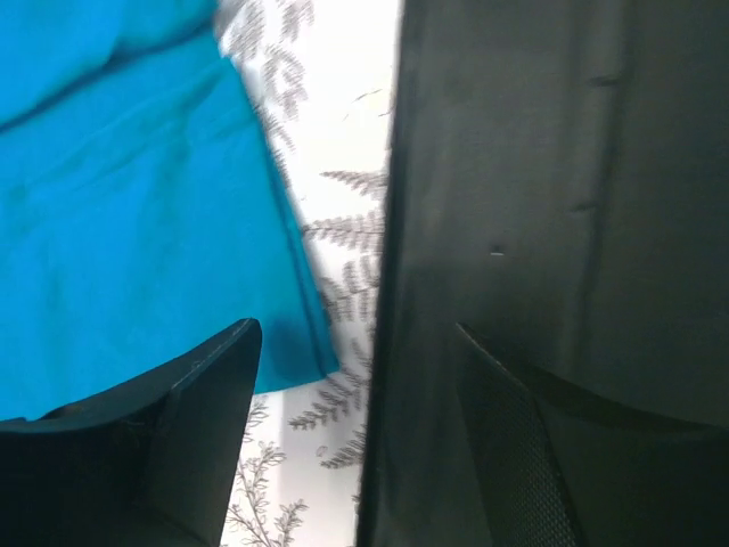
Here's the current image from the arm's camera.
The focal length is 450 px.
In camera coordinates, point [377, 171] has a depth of 15.3 centimeters.
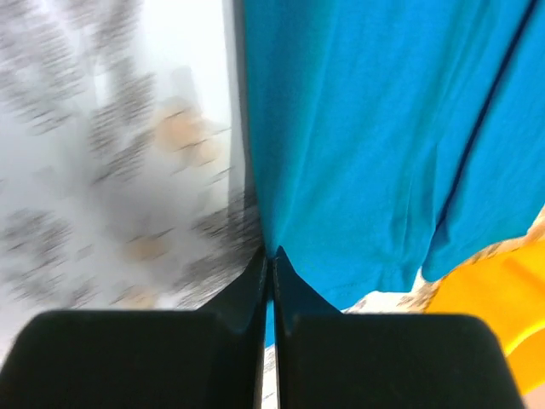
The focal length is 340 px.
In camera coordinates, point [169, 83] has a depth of 9.3 centimeters.
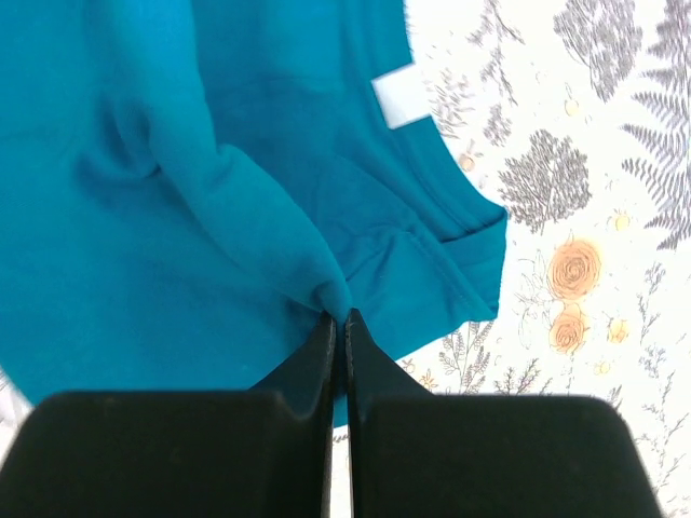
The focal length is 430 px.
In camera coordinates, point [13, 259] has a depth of 18.6 centimeters.
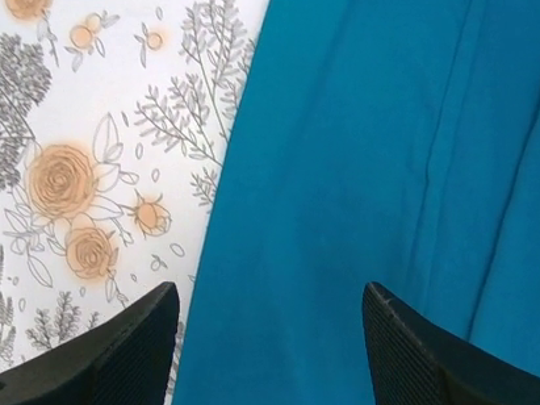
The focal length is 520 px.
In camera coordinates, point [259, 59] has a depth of 25.2 centimeters.
